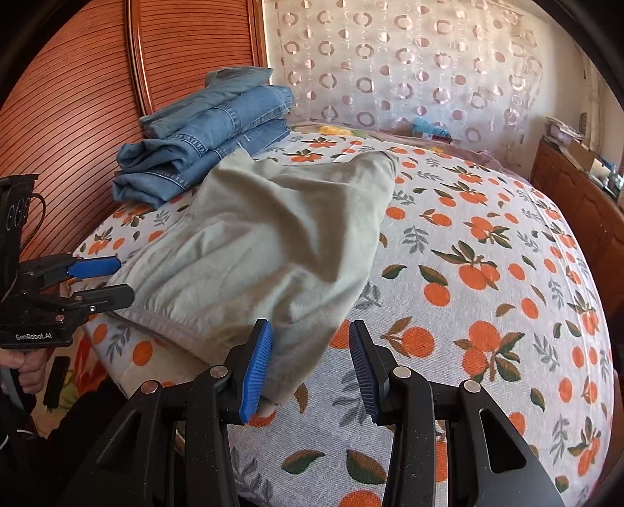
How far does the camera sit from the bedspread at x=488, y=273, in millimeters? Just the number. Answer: 161
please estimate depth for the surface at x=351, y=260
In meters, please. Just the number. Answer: 0.158
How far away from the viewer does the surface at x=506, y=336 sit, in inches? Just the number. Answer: 4.8
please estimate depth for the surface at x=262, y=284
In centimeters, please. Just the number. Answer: 15.2
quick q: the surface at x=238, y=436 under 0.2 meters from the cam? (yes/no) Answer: yes
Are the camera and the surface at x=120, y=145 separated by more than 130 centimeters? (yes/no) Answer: no
